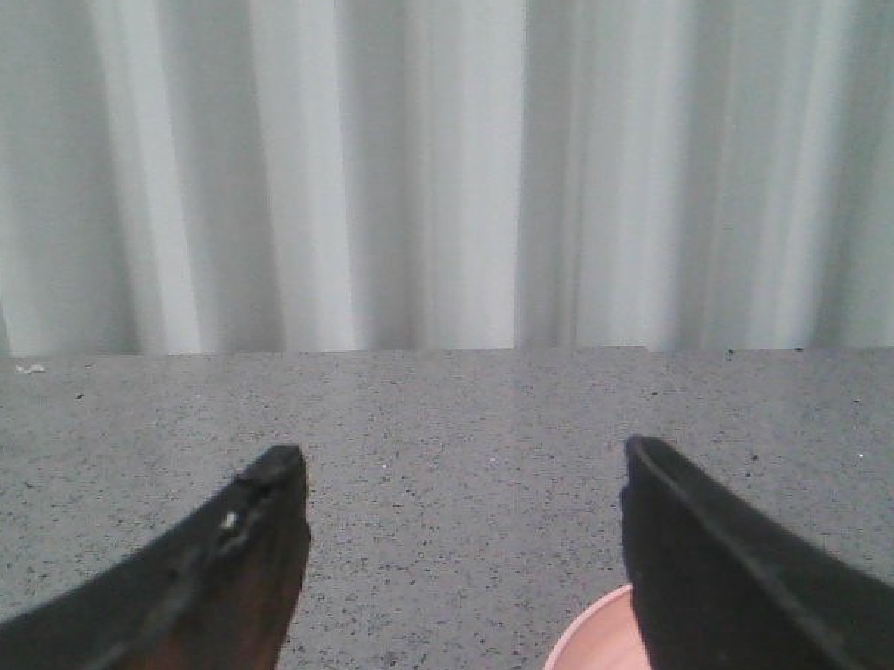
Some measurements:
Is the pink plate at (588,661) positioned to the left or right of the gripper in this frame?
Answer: right
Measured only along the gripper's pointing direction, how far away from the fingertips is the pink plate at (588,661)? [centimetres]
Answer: 15.1
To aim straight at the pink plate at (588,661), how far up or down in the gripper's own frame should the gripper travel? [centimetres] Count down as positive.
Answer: 18.2
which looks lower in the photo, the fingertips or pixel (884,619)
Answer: pixel (884,619)
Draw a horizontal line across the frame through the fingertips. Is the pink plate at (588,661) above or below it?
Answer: below
